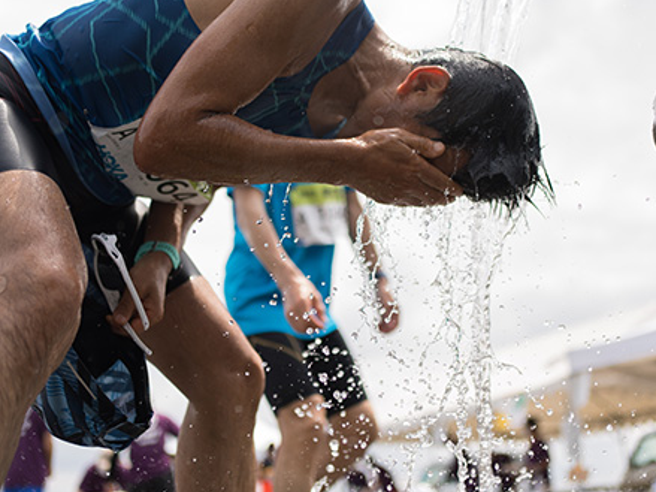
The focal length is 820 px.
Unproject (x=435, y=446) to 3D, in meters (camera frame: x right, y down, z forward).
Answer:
(0.33, 0.61, 2.50)

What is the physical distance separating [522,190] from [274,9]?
0.77m

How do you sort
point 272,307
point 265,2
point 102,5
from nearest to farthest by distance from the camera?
point 265,2
point 102,5
point 272,307

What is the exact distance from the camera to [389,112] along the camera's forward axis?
1841 millimetres

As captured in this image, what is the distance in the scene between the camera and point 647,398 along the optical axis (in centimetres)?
921

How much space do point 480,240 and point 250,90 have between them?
1013 millimetres

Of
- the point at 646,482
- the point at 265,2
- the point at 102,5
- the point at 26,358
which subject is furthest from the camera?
the point at 646,482

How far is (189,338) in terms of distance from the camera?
2126mm

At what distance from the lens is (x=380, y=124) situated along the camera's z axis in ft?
6.06

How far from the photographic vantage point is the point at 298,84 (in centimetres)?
178

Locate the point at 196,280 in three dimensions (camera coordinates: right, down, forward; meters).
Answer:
(-0.36, 0.09, 2.27)

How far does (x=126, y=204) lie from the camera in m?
2.13

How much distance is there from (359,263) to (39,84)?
5.39 ft

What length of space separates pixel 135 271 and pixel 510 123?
98cm

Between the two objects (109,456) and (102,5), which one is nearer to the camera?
(102,5)

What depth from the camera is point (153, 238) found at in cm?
217

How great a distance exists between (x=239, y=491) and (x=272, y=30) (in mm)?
1241

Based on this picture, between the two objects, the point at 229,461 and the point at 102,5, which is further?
the point at 229,461

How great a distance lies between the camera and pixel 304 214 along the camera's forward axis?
3348mm

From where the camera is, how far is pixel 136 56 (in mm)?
1756

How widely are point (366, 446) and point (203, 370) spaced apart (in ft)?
3.80

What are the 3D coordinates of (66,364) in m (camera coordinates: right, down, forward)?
(-0.62, 0.28, 1.97)

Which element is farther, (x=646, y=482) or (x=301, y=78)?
(x=646, y=482)
